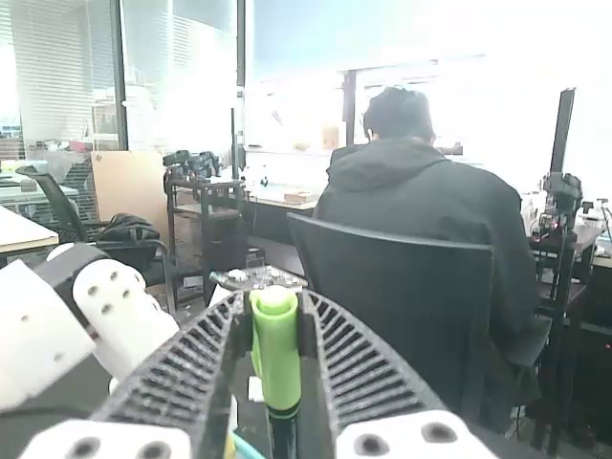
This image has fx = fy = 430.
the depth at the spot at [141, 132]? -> approximately 293.0 centimetres
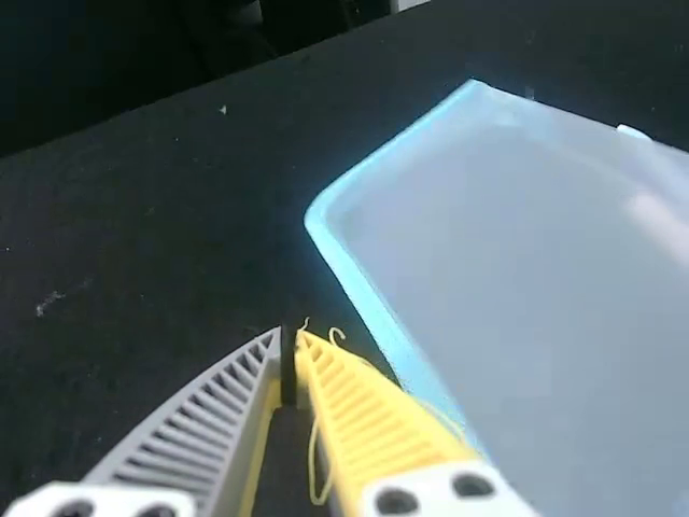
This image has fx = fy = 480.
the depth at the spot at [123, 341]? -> approximately 28.7 centimetres
